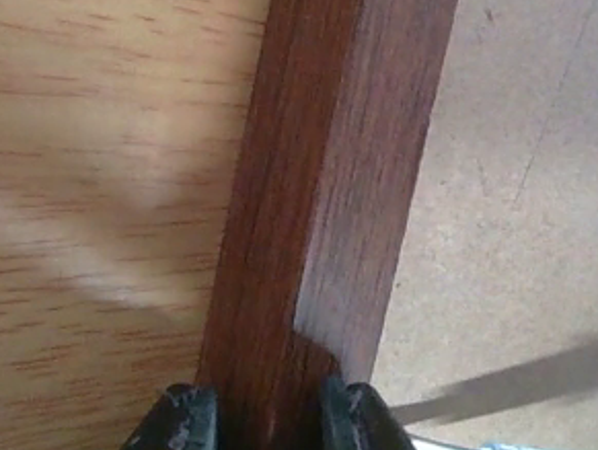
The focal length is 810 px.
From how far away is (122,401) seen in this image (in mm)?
98

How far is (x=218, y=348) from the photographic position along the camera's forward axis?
0.10 meters

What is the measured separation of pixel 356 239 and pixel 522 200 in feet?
0.12

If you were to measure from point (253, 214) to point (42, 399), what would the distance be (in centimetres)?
3.2

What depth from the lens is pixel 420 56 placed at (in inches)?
3.66

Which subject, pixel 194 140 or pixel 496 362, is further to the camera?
pixel 496 362

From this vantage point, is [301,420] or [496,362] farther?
[496,362]

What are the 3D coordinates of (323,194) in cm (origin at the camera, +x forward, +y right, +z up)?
(9.0, 0.3, 0.4)

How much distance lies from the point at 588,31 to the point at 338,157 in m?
0.05

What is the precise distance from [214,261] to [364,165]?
0.02 metres

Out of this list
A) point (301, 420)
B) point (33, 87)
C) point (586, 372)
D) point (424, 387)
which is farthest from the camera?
point (586, 372)

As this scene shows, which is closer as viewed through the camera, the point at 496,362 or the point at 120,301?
the point at 120,301

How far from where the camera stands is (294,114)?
91 mm

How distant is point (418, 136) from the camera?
0.10 m

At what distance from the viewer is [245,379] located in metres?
0.10

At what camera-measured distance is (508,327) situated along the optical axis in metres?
0.13

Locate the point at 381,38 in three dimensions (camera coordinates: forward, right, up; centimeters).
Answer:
(8.8, 0.9, 2.1)

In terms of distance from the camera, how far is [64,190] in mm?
85

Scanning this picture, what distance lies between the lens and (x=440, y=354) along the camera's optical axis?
0.12 meters

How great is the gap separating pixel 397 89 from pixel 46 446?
57mm

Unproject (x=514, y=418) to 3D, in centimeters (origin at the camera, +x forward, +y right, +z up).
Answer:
(13.9, 3.6, -3.2)

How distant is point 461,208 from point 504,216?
0.034 ft

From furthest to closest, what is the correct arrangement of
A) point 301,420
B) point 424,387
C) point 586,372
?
point 586,372 → point 424,387 → point 301,420
